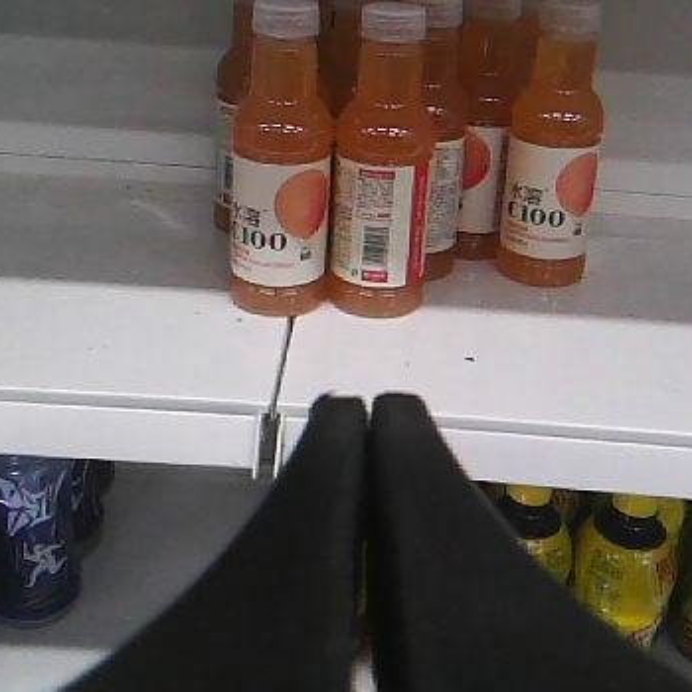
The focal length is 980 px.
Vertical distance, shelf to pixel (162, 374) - 0 centimetres.
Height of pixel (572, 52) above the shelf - 16 centimetres.
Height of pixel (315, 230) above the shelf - 6 centimetres.
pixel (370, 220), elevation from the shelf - 7 centimetres.
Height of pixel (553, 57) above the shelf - 16 centimetres.
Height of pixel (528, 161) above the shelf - 9 centimetres.
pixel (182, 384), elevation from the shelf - 0 centimetres.
